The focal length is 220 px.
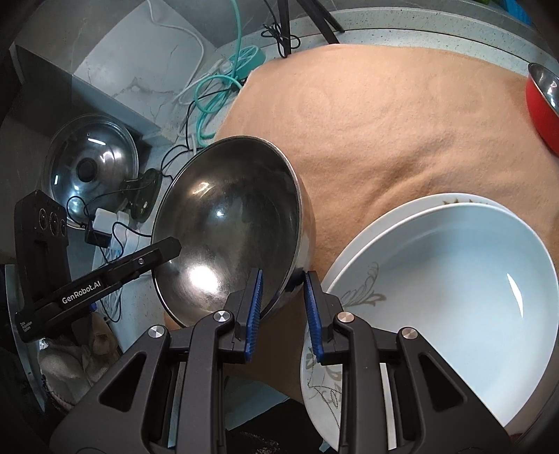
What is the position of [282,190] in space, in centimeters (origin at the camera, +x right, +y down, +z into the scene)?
(0.3, -2.2, 15.1)

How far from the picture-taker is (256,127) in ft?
0.828

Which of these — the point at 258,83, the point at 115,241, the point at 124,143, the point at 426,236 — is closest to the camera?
the point at 426,236

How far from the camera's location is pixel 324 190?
0.182 meters

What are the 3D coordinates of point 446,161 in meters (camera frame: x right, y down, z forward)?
(0.135, -0.048, 0.130)

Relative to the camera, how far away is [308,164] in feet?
0.651

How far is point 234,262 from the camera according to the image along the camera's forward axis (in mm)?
167

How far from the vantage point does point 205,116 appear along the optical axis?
0.398m

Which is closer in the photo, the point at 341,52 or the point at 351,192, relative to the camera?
the point at 351,192

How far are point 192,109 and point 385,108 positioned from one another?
44.6 centimetres

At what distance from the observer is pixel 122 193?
17.69 inches

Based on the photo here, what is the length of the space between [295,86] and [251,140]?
0.514 feet

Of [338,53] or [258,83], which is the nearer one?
[338,53]

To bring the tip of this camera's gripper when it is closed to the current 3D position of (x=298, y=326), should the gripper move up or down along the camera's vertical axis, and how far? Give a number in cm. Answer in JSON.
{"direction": "down", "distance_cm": 4.9}

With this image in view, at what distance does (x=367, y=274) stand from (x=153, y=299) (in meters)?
0.375

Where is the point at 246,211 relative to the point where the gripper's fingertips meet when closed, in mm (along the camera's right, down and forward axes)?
(-27, -45, 43)

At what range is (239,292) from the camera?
0.097m

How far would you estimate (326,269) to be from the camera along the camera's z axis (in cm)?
16.2

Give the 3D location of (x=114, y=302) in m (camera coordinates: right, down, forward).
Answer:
(-0.426, 0.213, 0.414)

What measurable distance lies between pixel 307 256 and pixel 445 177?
0.413 feet

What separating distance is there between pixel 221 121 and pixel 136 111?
0.206 m

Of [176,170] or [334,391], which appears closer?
[334,391]

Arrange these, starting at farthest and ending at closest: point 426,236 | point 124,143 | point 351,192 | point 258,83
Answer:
point 124,143 > point 258,83 > point 351,192 > point 426,236

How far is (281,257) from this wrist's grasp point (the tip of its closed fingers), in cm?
2.1

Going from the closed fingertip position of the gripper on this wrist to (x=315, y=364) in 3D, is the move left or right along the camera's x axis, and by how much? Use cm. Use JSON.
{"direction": "right", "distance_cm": 2.1}

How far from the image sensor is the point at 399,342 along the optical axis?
6.1 cm

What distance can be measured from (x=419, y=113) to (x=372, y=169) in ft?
0.261
